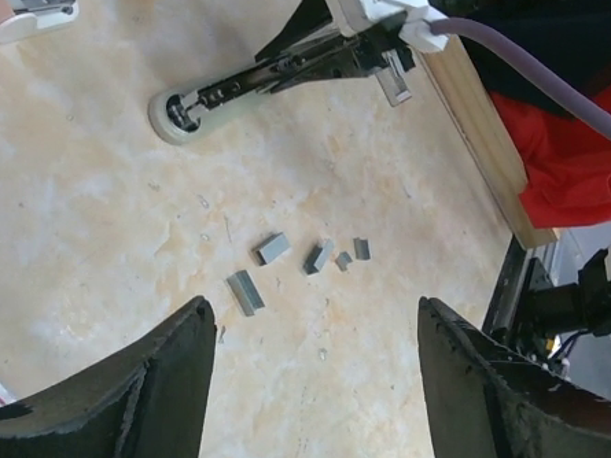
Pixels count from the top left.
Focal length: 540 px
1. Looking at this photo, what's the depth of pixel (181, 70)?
38.8 centimeters
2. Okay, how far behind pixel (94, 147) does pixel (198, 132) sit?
5.8 centimeters
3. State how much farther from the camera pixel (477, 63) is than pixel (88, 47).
35.8 centimeters
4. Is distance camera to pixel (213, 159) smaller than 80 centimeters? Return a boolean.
true
